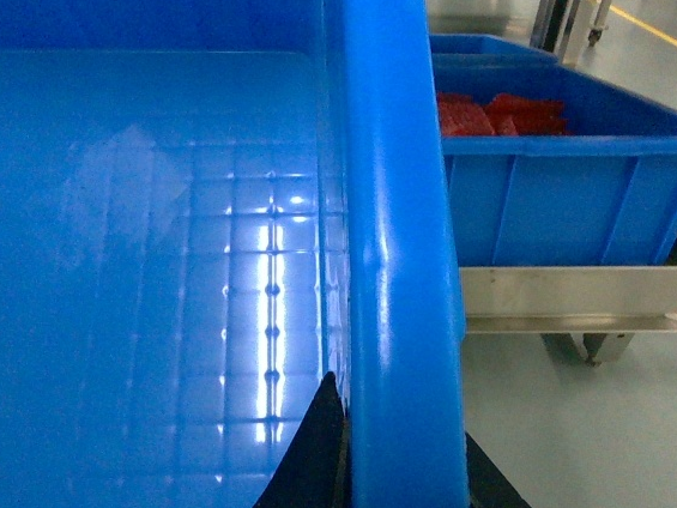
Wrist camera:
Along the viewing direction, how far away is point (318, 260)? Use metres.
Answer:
Roughly 0.26 metres.
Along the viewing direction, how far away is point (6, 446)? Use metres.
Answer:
Roughly 0.21 metres.
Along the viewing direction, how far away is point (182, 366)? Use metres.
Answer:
Roughly 0.22 metres.
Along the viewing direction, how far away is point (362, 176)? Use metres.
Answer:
Roughly 0.08 metres.
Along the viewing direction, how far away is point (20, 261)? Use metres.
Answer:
Roughly 0.24 metres.
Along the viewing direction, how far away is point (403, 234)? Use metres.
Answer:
Roughly 0.08 metres.
